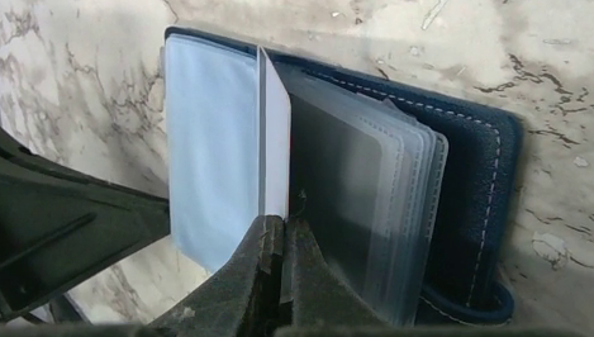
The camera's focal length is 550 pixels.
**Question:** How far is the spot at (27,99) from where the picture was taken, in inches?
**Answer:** I'd say 18.4 inches.

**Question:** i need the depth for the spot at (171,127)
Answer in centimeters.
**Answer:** The spot at (171,127) sits about 21.9 centimeters away.

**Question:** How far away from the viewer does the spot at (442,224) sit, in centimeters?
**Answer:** The spot at (442,224) sits about 13.8 centimeters away.

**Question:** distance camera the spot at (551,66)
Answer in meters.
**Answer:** Around 0.113 meters.

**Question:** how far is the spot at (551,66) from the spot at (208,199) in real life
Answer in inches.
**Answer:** roughly 5.4 inches

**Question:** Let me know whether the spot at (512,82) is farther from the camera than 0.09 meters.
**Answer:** yes

